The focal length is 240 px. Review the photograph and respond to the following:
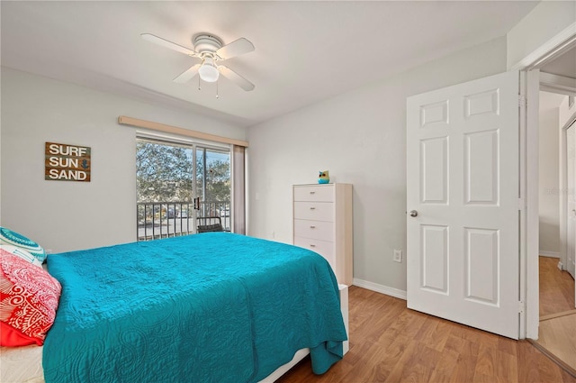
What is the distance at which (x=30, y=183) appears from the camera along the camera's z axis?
2.52 m

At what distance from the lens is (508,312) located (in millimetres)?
1797

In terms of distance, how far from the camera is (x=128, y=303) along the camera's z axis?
0.95 meters

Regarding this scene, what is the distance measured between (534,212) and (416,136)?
1.03m

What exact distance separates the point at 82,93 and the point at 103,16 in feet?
5.02

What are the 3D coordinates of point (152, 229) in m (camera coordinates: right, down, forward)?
(-2.26, 0.63, 3.96)

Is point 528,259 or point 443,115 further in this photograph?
point 443,115

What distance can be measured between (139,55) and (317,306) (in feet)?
8.65

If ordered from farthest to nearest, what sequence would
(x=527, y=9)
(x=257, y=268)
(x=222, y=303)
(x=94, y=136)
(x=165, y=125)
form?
(x=165, y=125), (x=94, y=136), (x=527, y=9), (x=257, y=268), (x=222, y=303)

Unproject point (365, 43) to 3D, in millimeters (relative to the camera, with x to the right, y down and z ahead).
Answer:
(680, -1290, 2074)

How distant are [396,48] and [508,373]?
8.30 feet

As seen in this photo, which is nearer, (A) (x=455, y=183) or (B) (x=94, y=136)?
(A) (x=455, y=183)

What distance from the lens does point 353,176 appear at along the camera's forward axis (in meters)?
2.99

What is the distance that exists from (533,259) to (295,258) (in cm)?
181

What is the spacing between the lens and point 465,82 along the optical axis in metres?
2.08

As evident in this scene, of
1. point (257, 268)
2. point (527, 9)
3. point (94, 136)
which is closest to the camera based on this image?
point (257, 268)

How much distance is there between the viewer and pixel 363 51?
220cm

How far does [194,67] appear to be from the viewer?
2033 mm

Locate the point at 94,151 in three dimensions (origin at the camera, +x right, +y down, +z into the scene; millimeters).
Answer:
(-2372, -484, 2902)

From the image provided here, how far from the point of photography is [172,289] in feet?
3.53

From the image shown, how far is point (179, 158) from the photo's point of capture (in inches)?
153

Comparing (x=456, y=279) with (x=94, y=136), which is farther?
(x=94, y=136)

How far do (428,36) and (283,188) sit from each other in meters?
2.66
